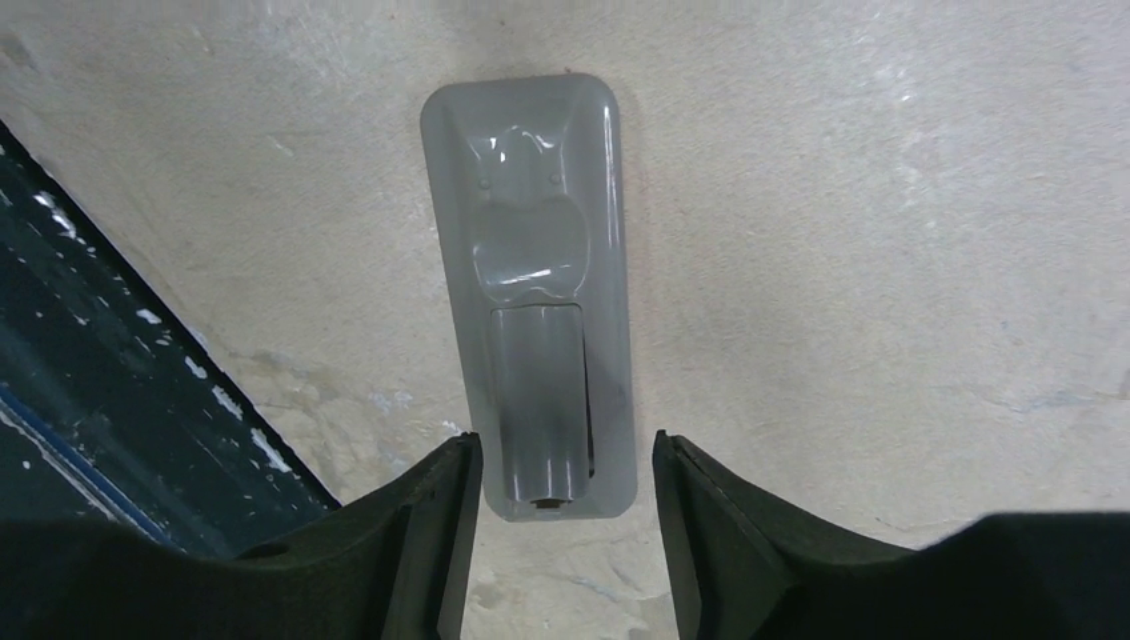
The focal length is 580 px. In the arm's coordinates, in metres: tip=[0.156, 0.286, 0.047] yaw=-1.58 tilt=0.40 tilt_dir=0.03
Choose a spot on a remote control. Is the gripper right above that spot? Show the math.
Remote control: pixel (540, 267)
Where the gripper would land: (569, 401)
Offset right in the image ≈ -0.007 m
Offset up in the image ≈ 0.039 m
Image right, in the arm's axes = (cos(yaw), sin(yaw)) = (cos(-1.58), sin(-1.58)) = (-0.009, -1.000)
Image up, in the arm's axes = (-sin(yaw), cos(yaw)) = (1.000, -0.009)
Move = offset right · image right + offset up · image up = -0.007 · (-0.009, -1.000) + 0.039 · (1.000, -0.009) = (0.039, 0.007) m
New position = tip + move = (0.156, 0.286) + (0.039, 0.007) = (0.195, 0.293) m
Length of the move = √(0.039² + 0.007²) = 0.040 m
Lined up (within 0.02 m)? 0.040 ≥ 0.02, so no
